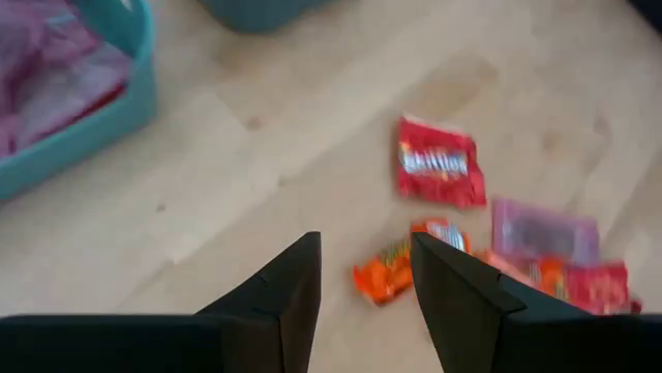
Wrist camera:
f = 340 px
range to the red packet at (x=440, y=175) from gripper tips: 19.1 cm
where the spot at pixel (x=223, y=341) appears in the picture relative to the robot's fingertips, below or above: Below
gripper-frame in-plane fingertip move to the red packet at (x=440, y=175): Right 7.8 cm, down 2.9 cm
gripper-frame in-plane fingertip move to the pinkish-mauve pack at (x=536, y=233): Right 17.2 cm, down 8.4 cm
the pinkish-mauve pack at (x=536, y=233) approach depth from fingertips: 17.3 cm
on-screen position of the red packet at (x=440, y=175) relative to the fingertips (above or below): Above
